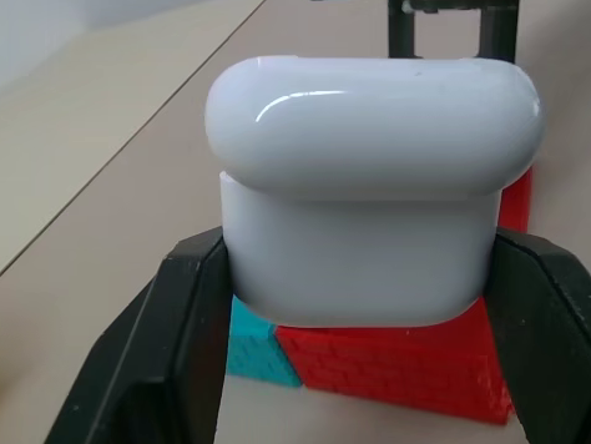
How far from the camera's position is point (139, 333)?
0.07m

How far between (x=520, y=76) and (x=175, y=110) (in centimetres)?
39.9

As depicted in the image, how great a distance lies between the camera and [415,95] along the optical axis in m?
0.07

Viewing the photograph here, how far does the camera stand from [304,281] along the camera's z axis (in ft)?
0.29

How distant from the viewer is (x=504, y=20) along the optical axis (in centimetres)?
14.8

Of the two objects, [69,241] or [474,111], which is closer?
[474,111]

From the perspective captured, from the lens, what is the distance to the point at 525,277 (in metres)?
0.08

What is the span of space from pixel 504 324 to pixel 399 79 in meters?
0.05

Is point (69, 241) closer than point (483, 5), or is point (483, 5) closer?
point (483, 5)

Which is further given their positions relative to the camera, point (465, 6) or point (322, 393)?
point (322, 393)

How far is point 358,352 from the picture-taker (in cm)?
15.3

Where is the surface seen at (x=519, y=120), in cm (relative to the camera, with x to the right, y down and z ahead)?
(3.2, -1.4, 6.8)

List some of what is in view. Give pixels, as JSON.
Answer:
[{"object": "case", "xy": [372, 202]}]

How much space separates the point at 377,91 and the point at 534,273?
37mm

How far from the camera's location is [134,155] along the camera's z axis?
1.281ft

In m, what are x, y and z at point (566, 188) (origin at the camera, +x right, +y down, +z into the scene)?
(0.120, -0.015, 0.212)

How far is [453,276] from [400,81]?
36mm

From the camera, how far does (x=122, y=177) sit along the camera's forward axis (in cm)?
36.7
